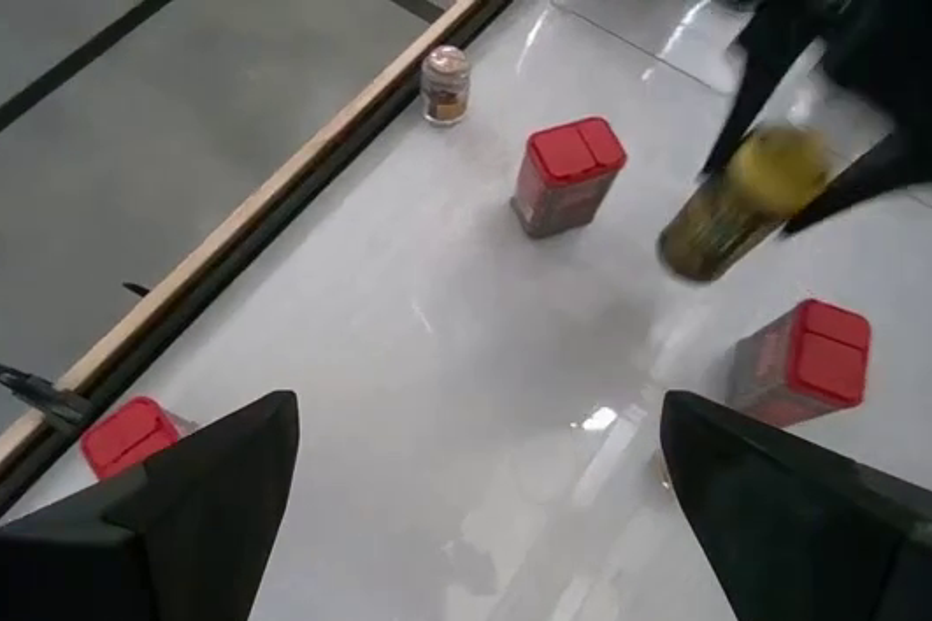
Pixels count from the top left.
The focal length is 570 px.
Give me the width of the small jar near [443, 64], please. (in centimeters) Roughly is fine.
~4 centimeters.
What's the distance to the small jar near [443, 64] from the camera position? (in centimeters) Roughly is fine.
~46 centimeters.
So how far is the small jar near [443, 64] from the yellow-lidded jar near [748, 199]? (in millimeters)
~272 millimeters.
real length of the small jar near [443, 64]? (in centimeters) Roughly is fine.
~7 centimeters.
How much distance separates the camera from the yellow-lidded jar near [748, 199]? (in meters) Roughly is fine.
~0.29 meters.
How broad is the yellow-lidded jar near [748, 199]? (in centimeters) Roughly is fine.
~4 centimeters.
